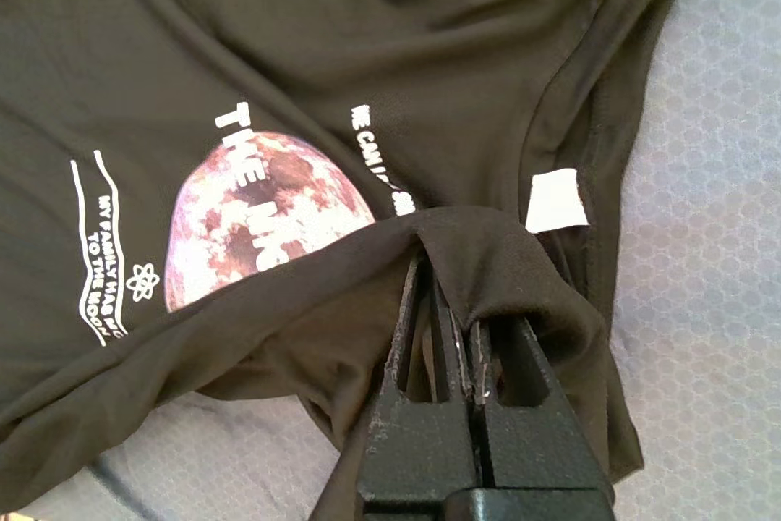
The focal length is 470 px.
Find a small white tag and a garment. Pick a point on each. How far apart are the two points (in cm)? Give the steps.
Small white tag: at (554, 205), depth ≈ 20.3 cm
Garment: at (220, 154), depth ≈ 25.7 cm
Difference across the image ≈ 17.2 cm
Depth difference = 25.7 − 20.3 = 5.4 cm
Straight-line distance = √(difference across the image² + depth difference²) = √(17.2² + 5.4²) = 18.0 cm
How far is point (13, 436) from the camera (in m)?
0.269
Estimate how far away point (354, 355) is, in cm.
19.7
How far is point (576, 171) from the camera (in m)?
0.201
